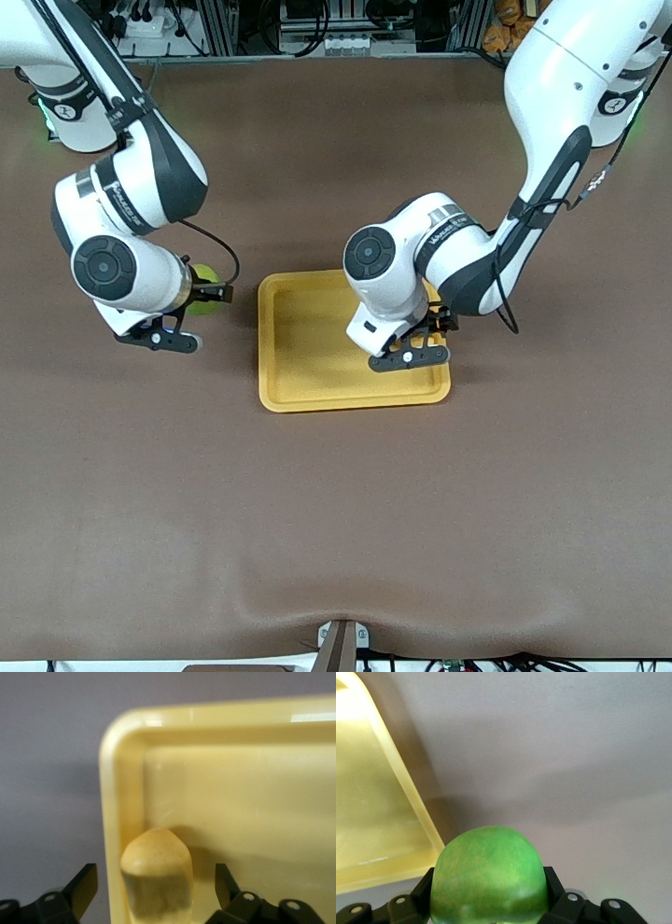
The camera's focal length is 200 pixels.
In the comparison between the point at [588, 880] and the apple at [488, 874], the closer to the camera is the apple at [488, 874].
From the camera's viewpoint, the farther of the point at [409, 894] and the point at [649, 762] is the point at [649, 762].
The point at [452, 819] is at a depth of 28.2 centimeters.
The z-distance from the camera to the point at [642, 783] is 26.4 centimeters.
Between the point at [459, 812] and the point at [375, 723], the one that comes first in depth is the point at [375, 723].
